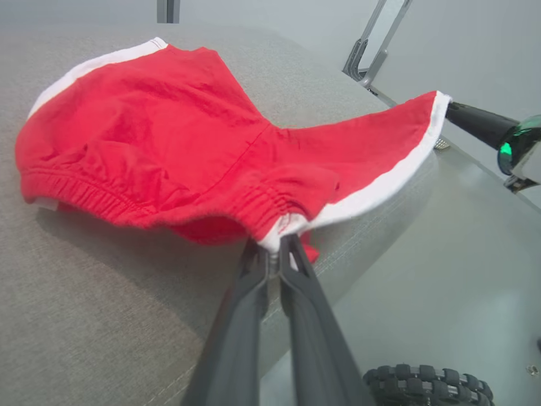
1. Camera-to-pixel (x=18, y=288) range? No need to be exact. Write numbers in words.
One hundred sixty-three millimetres.
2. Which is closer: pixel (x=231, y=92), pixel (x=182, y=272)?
Pixel (x=182, y=272).
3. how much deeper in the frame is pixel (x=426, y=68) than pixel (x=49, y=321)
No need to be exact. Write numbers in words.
Nine hundred seventy-nine millimetres.
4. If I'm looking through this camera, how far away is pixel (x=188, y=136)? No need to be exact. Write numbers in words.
Two hundred fifty-eight millimetres.
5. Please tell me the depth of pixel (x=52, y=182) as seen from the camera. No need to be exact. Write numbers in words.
One hundred sixty-two millimetres.
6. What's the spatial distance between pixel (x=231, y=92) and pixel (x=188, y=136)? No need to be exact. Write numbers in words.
Eighty-six millimetres.
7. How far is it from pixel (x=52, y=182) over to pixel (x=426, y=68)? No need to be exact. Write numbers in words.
One thousand three hundred sixty-six millimetres.
